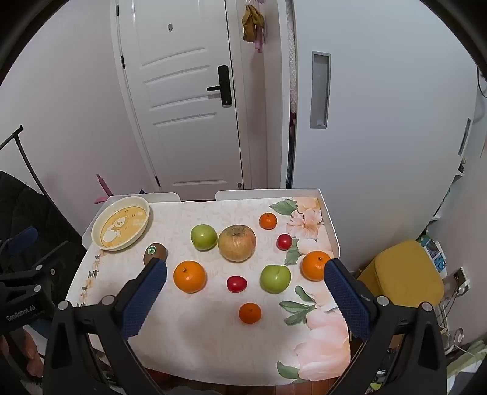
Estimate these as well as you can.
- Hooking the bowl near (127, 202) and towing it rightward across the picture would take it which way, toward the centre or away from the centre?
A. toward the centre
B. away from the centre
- A
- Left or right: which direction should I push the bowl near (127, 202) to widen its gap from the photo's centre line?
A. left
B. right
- A
